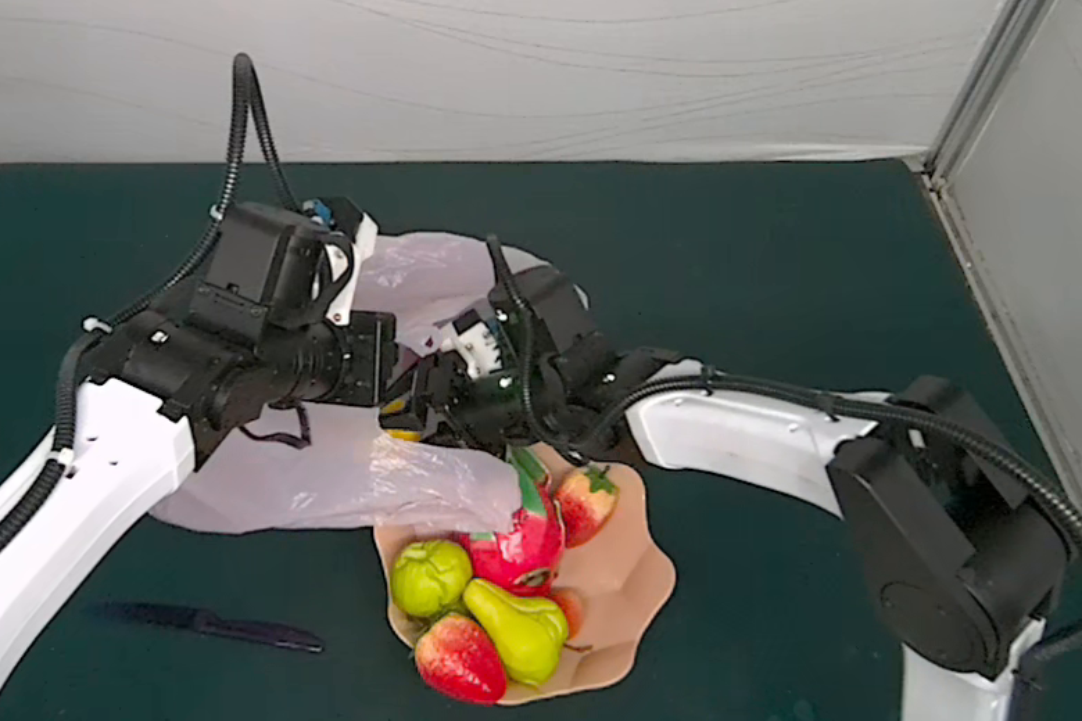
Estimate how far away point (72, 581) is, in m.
0.488
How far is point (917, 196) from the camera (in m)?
1.242
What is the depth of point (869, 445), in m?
0.538
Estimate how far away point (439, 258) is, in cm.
100.4
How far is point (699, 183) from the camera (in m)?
1.243
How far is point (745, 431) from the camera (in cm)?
60.8
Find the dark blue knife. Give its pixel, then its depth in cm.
(286, 637), 87.2 cm
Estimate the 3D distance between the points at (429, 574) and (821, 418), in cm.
36.6
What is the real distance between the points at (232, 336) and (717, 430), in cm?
30.1
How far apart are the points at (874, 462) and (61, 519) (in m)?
0.406
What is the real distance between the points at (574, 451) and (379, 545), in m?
0.232
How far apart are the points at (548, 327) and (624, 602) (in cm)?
28.3
